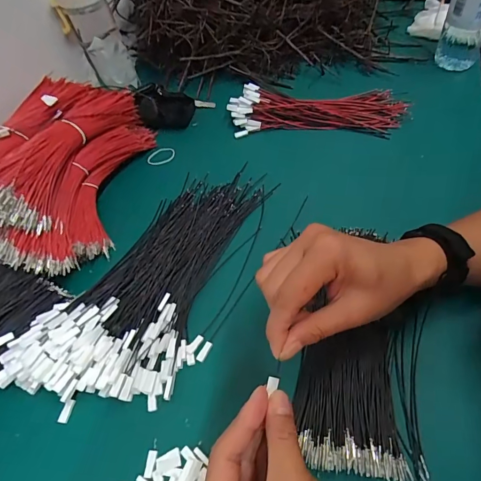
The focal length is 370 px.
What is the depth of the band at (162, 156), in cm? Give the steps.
Endpoints: (146, 160), (175, 152)
Real span ~ 4.3 cm
Span in the image = sqrt((175 - 146)**2 + (160 - 152)**2) = 30 px
Depth = focal length * real span / span in the image = 370 * 4.3 / 30 = 53.0 cm
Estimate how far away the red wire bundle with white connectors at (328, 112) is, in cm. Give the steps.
Endpoints: (226, 109), (408, 105)
Real span ~ 26.7 cm
Span in the image = sqrt((408 - 226)**2 + (109 - 105)**2) = 182 px
Depth = focal length * real span / span in the image = 370 * 26.7 / 182 = 54.3 cm
